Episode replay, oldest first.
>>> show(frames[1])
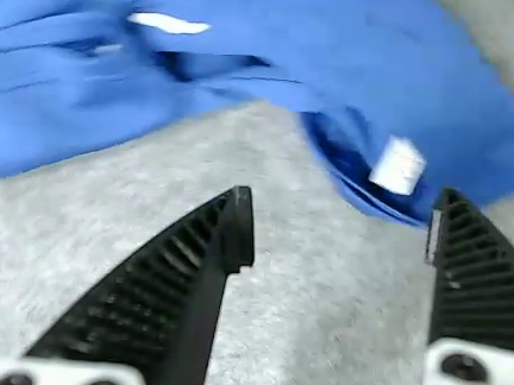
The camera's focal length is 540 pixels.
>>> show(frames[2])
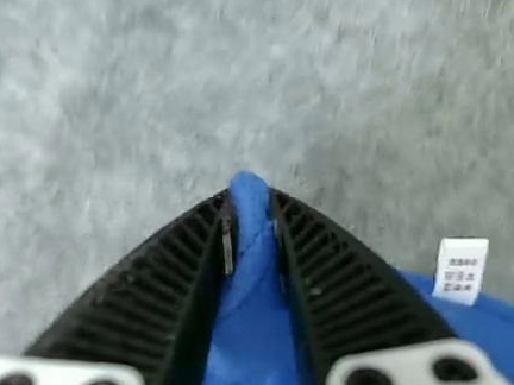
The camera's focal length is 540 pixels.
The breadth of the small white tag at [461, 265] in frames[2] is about 1.5 centimeters.
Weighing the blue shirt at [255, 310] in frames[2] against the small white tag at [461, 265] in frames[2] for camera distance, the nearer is the blue shirt.
